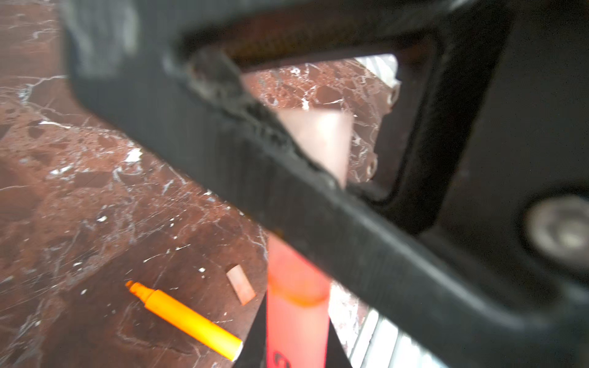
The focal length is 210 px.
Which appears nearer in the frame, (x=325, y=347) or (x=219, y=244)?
(x=325, y=347)

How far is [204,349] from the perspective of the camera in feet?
0.633

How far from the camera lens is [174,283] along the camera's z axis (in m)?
0.210

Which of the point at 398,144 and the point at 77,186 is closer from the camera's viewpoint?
the point at 398,144

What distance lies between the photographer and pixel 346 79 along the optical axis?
1.638ft

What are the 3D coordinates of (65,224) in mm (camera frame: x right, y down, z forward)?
(-226, 39, 204)

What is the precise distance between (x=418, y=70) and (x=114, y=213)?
0.286m

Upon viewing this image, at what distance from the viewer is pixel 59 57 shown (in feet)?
0.942

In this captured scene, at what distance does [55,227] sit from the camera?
0.659 feet

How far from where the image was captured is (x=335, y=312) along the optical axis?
24.4 centimetres

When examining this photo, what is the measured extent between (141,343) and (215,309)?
62 mm

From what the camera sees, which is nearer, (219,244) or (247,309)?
(247,309)

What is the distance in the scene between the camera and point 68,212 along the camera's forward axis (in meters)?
0.209

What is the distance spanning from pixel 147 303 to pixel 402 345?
284mm

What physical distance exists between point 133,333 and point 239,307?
92 millimetres

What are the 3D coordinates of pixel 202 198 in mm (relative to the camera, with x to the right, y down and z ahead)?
(-114, 18, 259)

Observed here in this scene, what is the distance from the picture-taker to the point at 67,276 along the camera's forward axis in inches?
7.38

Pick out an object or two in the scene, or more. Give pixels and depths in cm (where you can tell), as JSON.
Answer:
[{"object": "pale pen cap", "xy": [318, 140]}, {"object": "uncapped orange pen", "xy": [188, 318], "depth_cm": 19.0}, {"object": "pink-red pen", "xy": [298, 306]}, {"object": "loose cap", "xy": [241, 284], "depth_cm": 21.8}]
